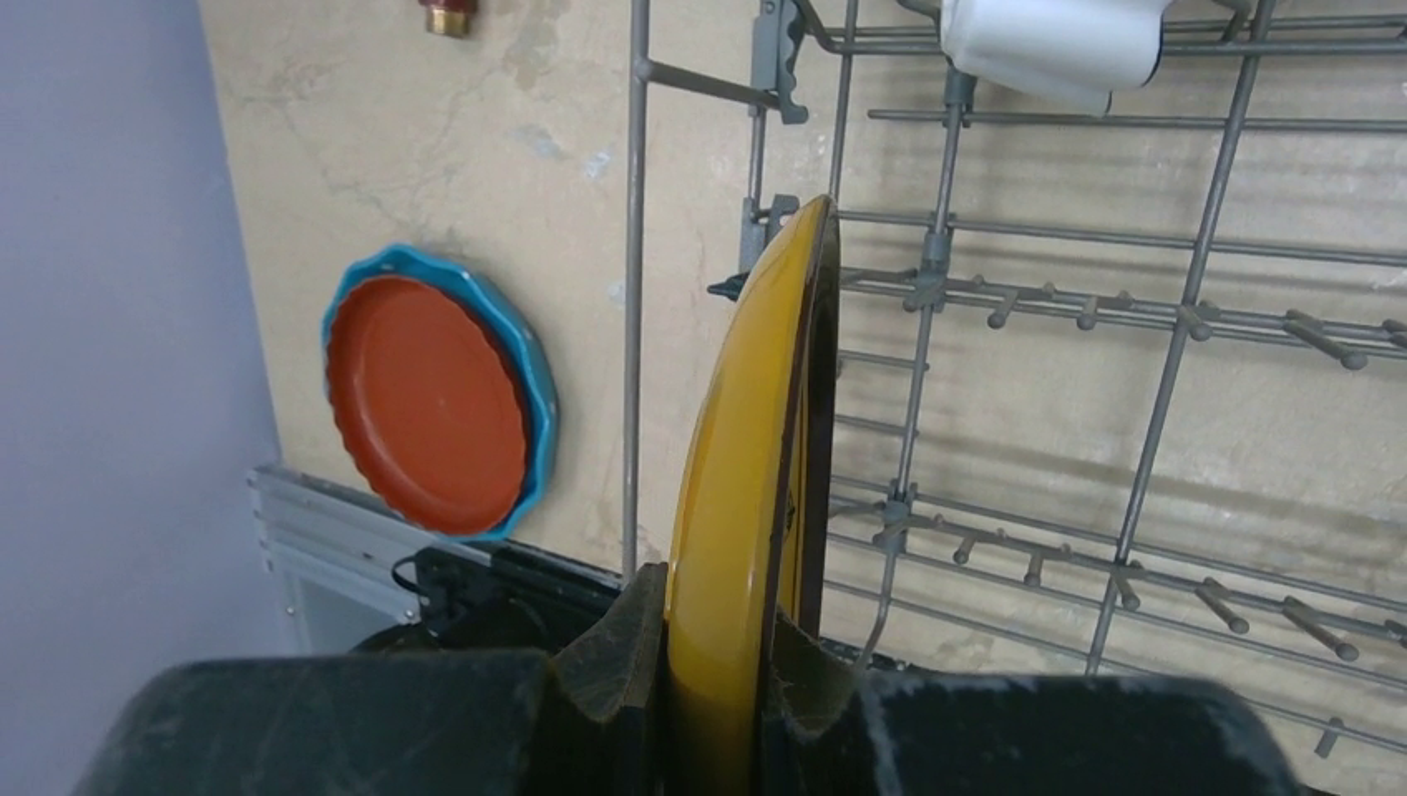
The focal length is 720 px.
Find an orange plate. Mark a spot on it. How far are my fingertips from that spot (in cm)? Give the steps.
Where the fingertips would meet: pixel (704, 584), depth ≈ 14.6 cm
Orange plate: pixel (422, 380), depth ≈ 47.6 cm
Ahead = object depth − fingertip depth = 47.6 − 14.6 = 33.0 cm
Right of the fingertips ≈ -19.3 cm
Down from the fingertips ≈ -5.4 cm
Distance = √(ahead² + right² + down²) = √(33.0² + (-19.3)² + (-5.4)²) = 38.6 cm
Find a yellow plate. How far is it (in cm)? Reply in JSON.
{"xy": [749, 523], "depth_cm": 8.5}
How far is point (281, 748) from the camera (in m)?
0.030
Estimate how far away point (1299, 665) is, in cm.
29.9
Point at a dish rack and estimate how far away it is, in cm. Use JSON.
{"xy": [1125, 601], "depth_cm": 29.1}
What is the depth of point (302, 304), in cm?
52.5
